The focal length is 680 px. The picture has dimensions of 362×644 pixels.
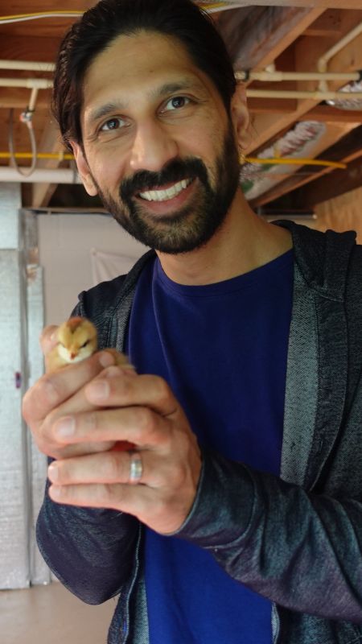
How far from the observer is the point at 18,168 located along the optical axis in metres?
3.44

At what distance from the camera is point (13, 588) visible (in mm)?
5004

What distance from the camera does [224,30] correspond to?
2.40m

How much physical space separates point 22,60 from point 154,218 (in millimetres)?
1574

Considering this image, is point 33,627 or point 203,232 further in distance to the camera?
point 33,627

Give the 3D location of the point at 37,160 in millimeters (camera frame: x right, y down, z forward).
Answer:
(-809, -909, 3818)

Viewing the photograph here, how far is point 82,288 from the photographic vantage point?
204 inches

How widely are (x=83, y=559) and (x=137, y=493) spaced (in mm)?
386

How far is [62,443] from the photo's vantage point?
71 cm

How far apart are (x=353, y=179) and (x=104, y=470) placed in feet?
14.5

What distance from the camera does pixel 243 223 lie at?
1.22 m

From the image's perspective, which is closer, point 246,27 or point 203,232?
point 203,232

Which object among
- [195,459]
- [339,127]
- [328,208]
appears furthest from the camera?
[328,208]

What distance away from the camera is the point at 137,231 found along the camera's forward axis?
3.65 feet

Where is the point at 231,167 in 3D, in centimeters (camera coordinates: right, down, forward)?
(9, -26, 116)

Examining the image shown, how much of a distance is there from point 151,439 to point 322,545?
27 centimetres

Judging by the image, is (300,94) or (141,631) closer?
(141,631)

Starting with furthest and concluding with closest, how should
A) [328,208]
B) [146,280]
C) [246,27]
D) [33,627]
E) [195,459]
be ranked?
[328,208], [33,627], [246,27], [146,280], [195,459]

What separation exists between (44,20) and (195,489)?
6.54 ft

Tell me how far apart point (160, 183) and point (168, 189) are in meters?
0.02

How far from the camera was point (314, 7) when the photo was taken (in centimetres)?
179

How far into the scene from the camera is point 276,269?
1162mm

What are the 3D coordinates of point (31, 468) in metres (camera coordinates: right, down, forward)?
(-1.12, 1.10, 5.09)
